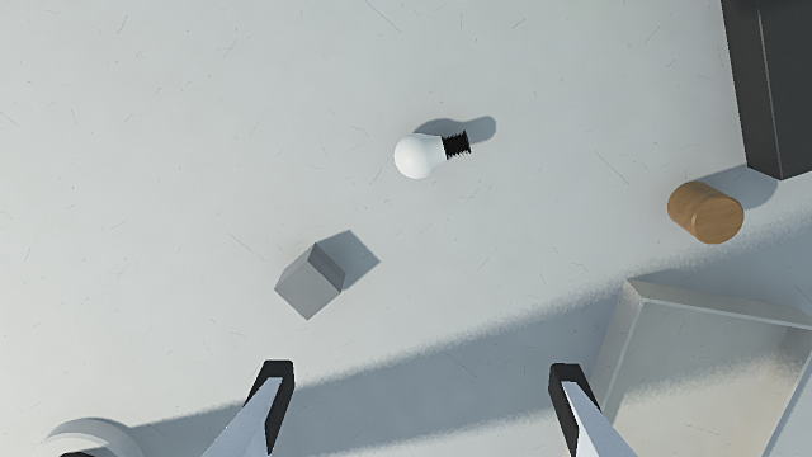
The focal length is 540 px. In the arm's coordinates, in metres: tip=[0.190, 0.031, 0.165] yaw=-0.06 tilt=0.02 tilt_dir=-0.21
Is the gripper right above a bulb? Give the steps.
Bulb: at (426, 152)
Spot straight below the gripper: (414, 173)
Gap right in the image ≈ 0.008 m
Gap up in the image ≈ 0.022 m
Image right, in the arm's axes = (cos(yaw), sin(yaw)) = (cos(-0.06), sin(-0.06)) = (0.998, -0.060)
Image up, in the arm's axes = (-sin(yaw), cos(yaw)) = (0.060, 0.998)
Move = gap right × image right + gap up × image up = 0.008 × (0.998, -0.060) + 0.022 × (0.060, 0.998) = (0.009, 0.021) m
Target = tip + move = (0.190, 0.031) + (0.009, 0.021) = (0.199, 0.052) m
Distance to move = √(0.009² + 0.021²) = 0.023 m
Lined up (within 0.02 m)? 0.023 ≥ 0.02, so no
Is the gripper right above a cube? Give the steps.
Cube: at (311, 282)
Spot straight below the gripper: (414, 173)
Gap right in the image ≈ -0.074 m
Gap up in the image ≈ -0.071 m
Image right, in the arm's axes = (cos(yaw), sin(yaw)) = (cos(-0.06), sin(-0.06)) = (0.998, -0.060)
Image up, in the arm's axes = (-sin(yaw), cos(yaw)) = (0.060, 0.998)
Move = gap right × image right + gap up × image up = -0.074 × (0.998, -0.060) + (-0.071) × (0.060, 0.998) = (-0.078, -0.066) m
Target = tip + move = (0.190, 0.031) + (-0.078, -0.066) = (0.112, -0.035) m
Distance to move = √((-0.078)² + (-0.066)²) = 0.102 m
Lined up (within 0.02 m)? 0.102 ≥ 0.02, so no
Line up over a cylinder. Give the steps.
Cylinder: at (706, 212)
Spot straight below the gripper: (414, 173)
Gap right in the image ≈ 0.192 m
Gap up in the image ≈ -0.017 m
Image right, in the arm's axes = (cos(yaw), sin(yaw)) = (cos(-0.06), sin(-0.06)) = (0.998, -0.060)
Image up, in the arm's axes = (-sin(yaw), cos(yaw)) = (0.060, 0.998)
Move = gap right × image right + gap up × image up = 0.192 × (0.998, -0.060) + (-0.017) × (0.060, 0.998) = (0.191, -0.028) m
Target = tip + move = (0.190, 0.031) + (0.191, -0.028) = (0.381, 0.003) m
Distance to move = √(0.191² + (-0.028)²) = 0.193 m
Lined up before moving (within 0.02 m)? 0.193 ≥ 0.02, so no
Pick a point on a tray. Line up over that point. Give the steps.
Tray: at (698, 371)
Spot straight below the gripper: (414, 173)
Gap right in the image ≈ 0.231 m
Gap up in the image ≈ -0.167 m
Image right, in the arm's axes = (cos(yaw), sin(yaw)) = (cos(-0.06), sin(-0.06)) = (0.998, -0.060)
Image up, in the arm's axes = (-sin(yaw), cos(yaw)) = (0.060, 0.998)
Move = gap right × image right + gap up × image up = 0.231 × (0.998, -0.060) + (-0.167) × (0.060, 0.998) = (0.221, -0.181) m
Target = tip + move = (0.190, 0.031) + (0.221, -0.181) = (0.411, -0.150) m
Distance to move = √(0.221² + (-0.181)²) = 0.286 m
Lined up before moving (within 0.02 m)? 0.286 ≥ 0.02, so no
